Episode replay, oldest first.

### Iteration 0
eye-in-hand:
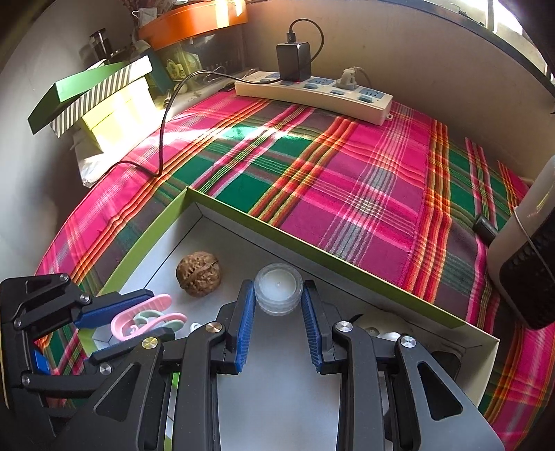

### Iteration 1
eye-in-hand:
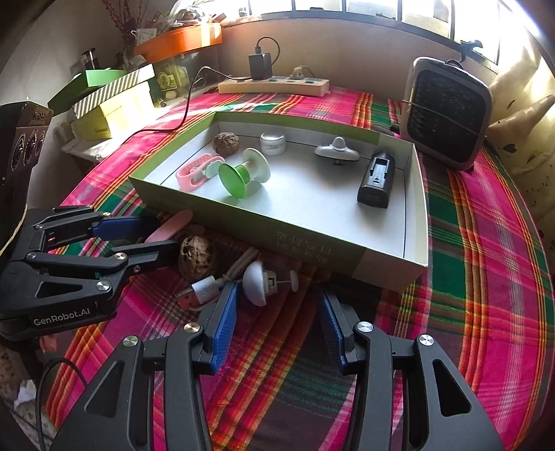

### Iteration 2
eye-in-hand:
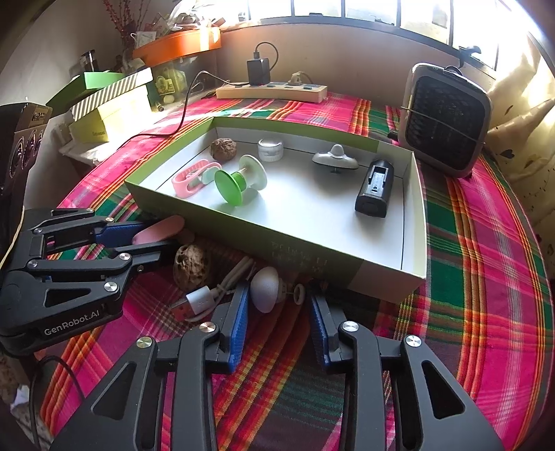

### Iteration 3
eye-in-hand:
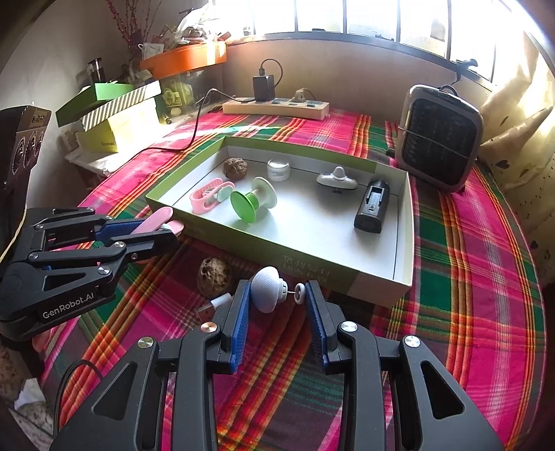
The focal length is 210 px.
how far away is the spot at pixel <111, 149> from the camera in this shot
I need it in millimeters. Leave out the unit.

391

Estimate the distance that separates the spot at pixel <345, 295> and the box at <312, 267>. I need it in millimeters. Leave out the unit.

38

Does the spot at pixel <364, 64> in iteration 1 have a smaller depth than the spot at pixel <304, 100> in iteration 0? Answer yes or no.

no

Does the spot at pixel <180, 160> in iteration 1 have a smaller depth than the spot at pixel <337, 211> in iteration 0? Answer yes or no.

no

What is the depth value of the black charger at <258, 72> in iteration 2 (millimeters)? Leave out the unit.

372

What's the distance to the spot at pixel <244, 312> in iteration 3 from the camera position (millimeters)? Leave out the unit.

88

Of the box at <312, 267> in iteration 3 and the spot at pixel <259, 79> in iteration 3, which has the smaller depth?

box at <312, 267> in iteration 3

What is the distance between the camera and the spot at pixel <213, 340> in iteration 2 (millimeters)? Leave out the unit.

74

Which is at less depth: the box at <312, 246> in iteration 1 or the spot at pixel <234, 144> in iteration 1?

box at <312, 246> in iteration 1

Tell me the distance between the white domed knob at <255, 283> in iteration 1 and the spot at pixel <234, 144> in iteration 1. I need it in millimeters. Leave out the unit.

162

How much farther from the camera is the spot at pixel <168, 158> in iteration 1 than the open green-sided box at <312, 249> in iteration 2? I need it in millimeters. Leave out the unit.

89

